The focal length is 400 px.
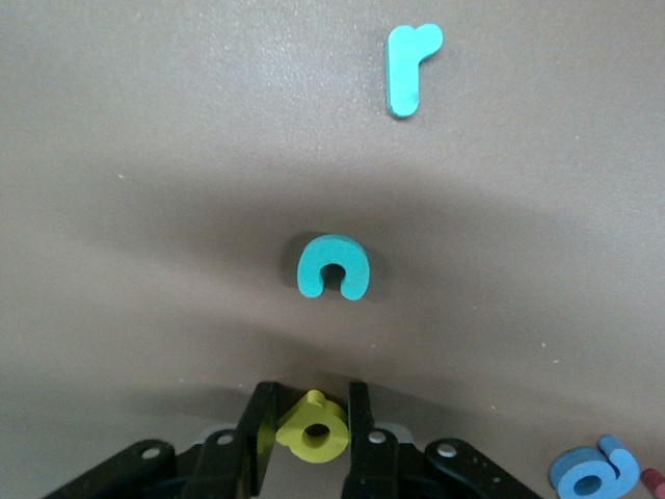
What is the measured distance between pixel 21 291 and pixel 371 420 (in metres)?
0.130

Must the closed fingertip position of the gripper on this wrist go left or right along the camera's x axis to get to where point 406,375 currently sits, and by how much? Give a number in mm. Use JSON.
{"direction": "right", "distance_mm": 38}

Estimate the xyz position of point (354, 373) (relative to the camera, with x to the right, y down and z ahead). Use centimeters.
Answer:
(0.7, 4.6, 15.3)

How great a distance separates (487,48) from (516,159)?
0.036 meters

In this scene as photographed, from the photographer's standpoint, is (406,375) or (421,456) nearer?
(421,456)

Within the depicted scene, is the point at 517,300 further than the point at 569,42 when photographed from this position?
Yes

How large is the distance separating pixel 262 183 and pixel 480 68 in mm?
79

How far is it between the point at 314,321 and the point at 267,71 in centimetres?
8.6

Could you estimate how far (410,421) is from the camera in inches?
6.27

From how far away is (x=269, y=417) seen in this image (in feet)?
0.478

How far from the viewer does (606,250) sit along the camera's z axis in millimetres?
143

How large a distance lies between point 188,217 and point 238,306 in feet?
0.117

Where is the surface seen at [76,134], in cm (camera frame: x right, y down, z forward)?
(-8.4, -3.9, 12.9)

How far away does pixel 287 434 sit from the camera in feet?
0.492

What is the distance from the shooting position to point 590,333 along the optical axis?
0.495 ft

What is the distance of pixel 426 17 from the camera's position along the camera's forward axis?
12.2 centimetres

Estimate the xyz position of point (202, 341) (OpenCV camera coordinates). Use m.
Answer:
(-0.049, 0.032, 0.148)

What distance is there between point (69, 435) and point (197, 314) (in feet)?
0.247

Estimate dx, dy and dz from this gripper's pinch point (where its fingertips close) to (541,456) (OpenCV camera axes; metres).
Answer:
(0.096, 0.022, 0.001)

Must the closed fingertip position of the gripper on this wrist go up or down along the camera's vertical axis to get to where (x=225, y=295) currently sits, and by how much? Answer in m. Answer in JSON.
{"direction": "up", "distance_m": 0.047}

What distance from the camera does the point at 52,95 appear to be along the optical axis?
126 millimetres

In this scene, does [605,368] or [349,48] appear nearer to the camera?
[349,48]

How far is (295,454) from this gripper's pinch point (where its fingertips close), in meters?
0.020

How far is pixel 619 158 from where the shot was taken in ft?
0.441

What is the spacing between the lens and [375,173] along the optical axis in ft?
0.440
